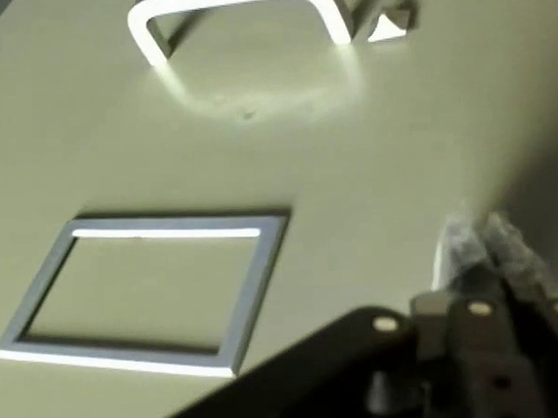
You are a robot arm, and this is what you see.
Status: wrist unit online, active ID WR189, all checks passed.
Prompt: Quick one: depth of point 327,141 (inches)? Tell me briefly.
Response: Estimated at 12.8 inches.

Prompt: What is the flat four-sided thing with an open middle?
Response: It looks like an empty rectangular frame.

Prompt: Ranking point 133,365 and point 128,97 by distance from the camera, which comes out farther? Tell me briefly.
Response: point 128,97

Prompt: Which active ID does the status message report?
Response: The active ID reported is WR189.

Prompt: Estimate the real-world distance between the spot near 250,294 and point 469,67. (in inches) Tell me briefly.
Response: Roughly 6.0 inches.

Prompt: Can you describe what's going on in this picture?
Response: A gripper reaches in from the lower right over a plain, pale surface. An open rectangular frame lies on the left, and a bright handle-like piece and a small pale object are near the top. The light is uneven, with bright reflections and dark shadows.

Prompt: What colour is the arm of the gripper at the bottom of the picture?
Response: Mostly black

